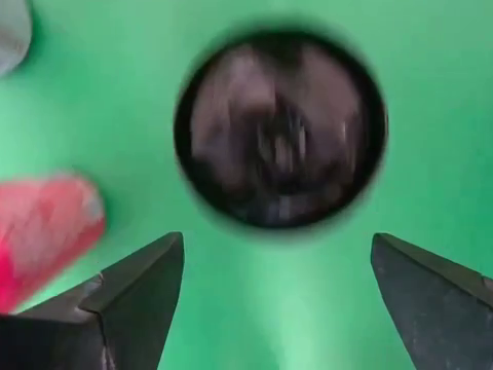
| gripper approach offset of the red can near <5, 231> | 3 cm |
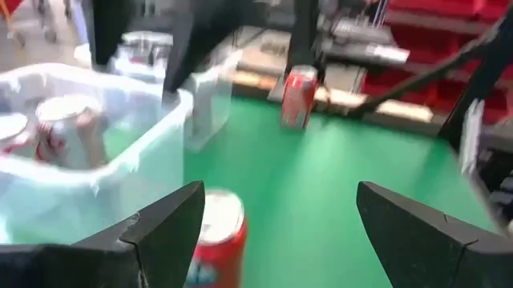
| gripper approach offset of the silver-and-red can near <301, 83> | 44 cm |
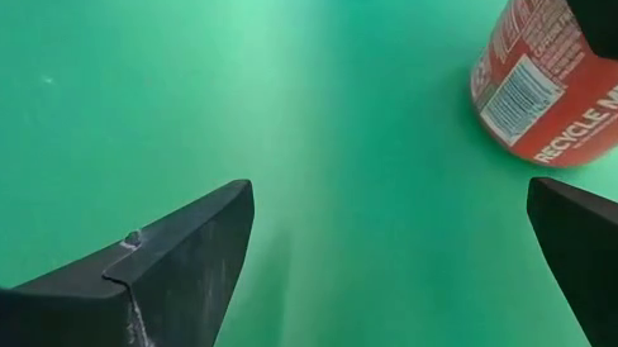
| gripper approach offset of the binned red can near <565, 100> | 3 cm |
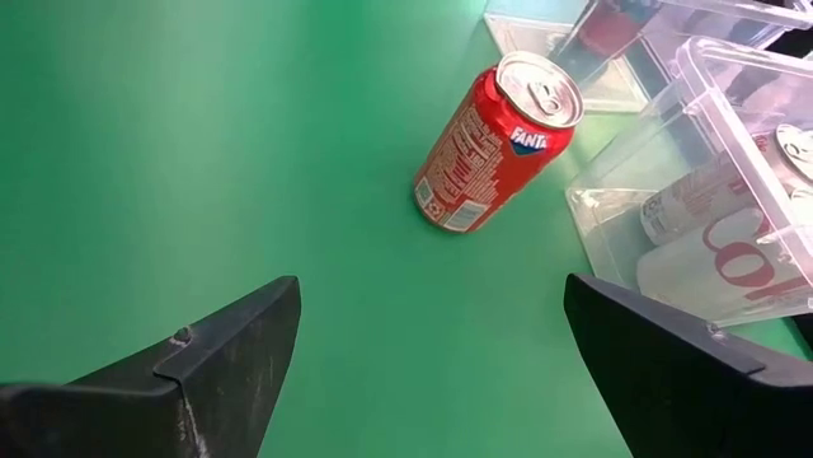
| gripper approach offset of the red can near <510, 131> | 13 cm |
